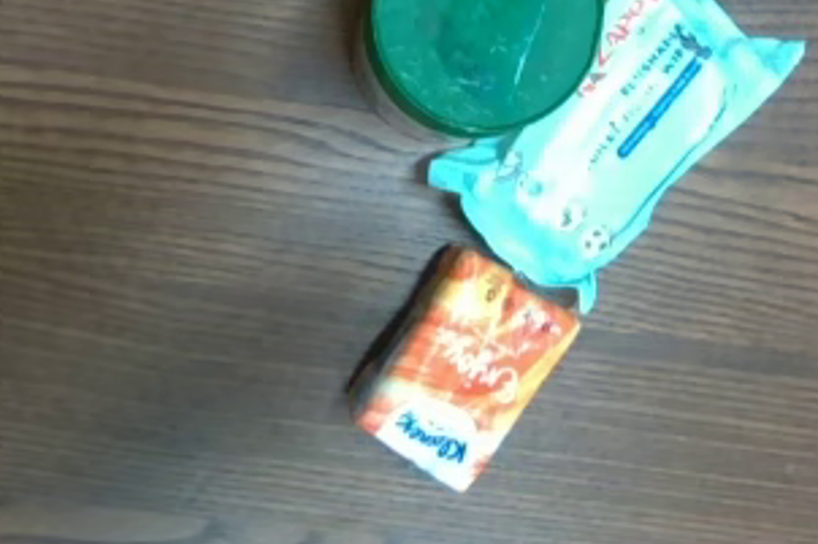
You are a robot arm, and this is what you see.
### To drag a selection box from the center of the lid to the center of the teal wipes packet at pixel x=556, y=182 in top-origin pixel coordinates, would the y displacement be positive or negative?
Positive.

### If you slide a sheet of paper down over the printed photo from its top edge, which of the small orange packet at pixel x=486, y=336 or the lid gets hidden first?
The lid.

